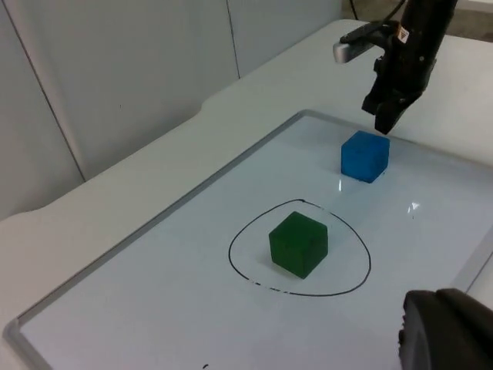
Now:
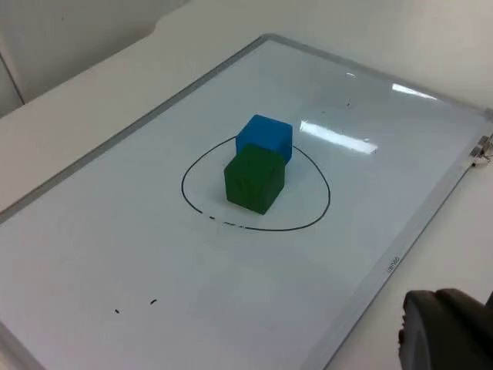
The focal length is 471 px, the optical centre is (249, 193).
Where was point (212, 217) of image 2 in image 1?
[258, 283]
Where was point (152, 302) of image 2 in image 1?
[204, 366]
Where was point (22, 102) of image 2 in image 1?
[83, 180]
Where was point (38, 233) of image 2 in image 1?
[98, 300]
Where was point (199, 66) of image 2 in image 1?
[242, 142]
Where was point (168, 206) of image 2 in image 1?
[216, 273]
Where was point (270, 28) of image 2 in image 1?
[307, 104]
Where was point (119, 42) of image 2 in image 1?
[169, 122]
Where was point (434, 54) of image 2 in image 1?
[466, 123]
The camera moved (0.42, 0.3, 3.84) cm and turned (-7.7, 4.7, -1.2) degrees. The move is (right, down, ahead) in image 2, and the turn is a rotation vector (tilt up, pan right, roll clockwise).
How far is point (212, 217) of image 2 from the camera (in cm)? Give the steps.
Same point in image 1: (258, 283)
Lens distortion: small
Without the rotation = (258, 283) rotated by (7.7, -4.7, 1.2) degrees = (218, 218)
Disparity in x = 218 − 212 = 6 px, too small to triangulate
Depth by eye ≈ 52.0 cm
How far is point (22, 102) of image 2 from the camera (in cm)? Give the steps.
Same point in image 1: (83, 180)
Lens distortion: small
Without the rotation = (83, 180) rotated by (7.7, -4.7, 1.2) degrees = (36, 110)
Disparity in x = 36 − 22 = 14 px
Pixels from centre = 36 − 249 = -213 px
Depth = (focal length × move right − pixels from centre × move ahead) ÷ disparity = (471 × 0.42 − (-213) × 3.84) ÷ 14 = (197.82 − (-817.92)) ÷ 14 = 1015.74 ÷ 14 = 72.6 cm
